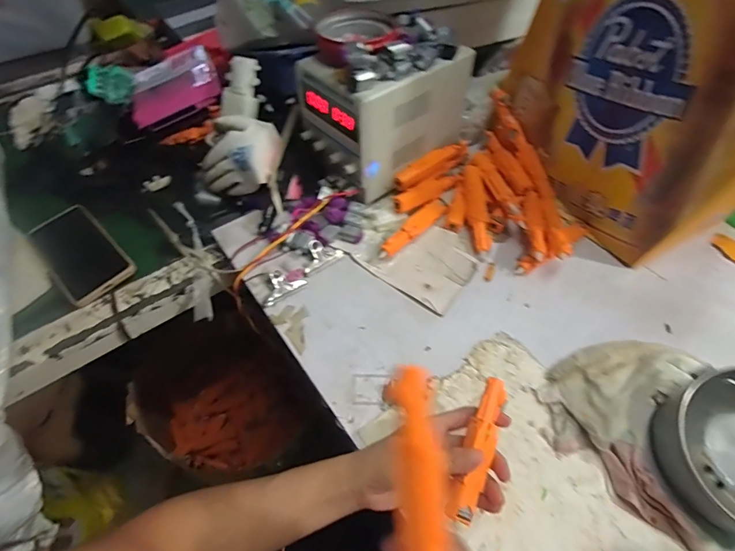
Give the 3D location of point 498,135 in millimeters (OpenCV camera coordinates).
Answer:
(189, -203, 573)

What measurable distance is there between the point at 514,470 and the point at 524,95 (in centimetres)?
45.8

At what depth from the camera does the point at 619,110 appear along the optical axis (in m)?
0.426

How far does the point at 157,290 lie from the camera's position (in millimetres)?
487

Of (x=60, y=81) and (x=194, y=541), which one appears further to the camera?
(x=60, y=81)

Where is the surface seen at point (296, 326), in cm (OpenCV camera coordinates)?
(-8.1, 5.8, 45.1)

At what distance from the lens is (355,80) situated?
0.418m

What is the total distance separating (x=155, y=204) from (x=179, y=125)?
123 millimetres

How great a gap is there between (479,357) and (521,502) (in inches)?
5.58

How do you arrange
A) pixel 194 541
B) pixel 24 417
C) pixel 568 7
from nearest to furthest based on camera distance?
pixel 194 541
pixel 568 7
pixel 24 417

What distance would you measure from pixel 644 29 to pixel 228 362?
2.813 ft

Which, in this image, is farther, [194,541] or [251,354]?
[251,354]

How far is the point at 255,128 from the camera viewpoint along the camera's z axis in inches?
20.11

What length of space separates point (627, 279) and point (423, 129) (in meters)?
0.323

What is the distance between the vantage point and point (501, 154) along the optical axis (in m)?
0.564

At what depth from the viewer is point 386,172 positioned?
0.514 meters

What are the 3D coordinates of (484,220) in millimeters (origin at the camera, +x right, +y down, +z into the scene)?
(153, -72, 518)

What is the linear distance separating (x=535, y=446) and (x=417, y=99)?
1.315ft

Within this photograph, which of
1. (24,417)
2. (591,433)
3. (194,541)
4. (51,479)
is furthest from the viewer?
(24,417)

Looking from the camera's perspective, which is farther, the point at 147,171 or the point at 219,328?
the point at 219,328

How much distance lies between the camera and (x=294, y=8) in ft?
2.467

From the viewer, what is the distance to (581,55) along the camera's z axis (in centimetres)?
43.7

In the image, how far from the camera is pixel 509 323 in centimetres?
46.9
